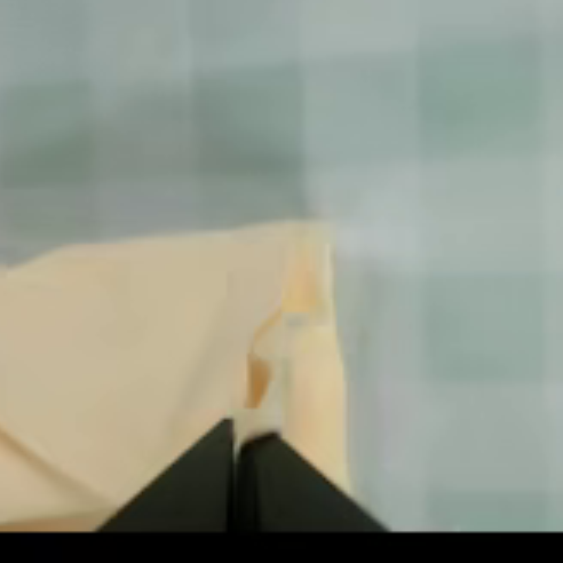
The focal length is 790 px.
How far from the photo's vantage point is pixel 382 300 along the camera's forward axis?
0.945 feet

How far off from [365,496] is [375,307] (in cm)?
7.1

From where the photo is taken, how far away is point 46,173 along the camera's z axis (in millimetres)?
304

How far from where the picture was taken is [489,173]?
0.918 feet

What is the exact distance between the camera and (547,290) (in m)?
0.279

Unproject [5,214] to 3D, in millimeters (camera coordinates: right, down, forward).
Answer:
(-110, -27, 307)

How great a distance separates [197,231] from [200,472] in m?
0.151

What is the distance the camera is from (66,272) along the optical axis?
0.302m

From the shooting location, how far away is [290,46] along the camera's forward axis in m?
0.288

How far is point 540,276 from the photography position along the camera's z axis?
279 millimetres

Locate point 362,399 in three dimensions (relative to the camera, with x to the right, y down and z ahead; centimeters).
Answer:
(3.0, 4.4, 29.1)

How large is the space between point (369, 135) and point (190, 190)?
0.069 meters

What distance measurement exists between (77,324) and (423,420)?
0.444 ft

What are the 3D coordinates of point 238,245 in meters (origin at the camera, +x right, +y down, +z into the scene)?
(-0.016, -0.013, 0.293)

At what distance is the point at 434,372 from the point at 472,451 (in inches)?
1.22

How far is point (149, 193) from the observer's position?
0.977ft

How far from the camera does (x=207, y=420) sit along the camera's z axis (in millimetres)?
295

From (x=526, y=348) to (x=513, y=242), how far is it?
0.123 ft
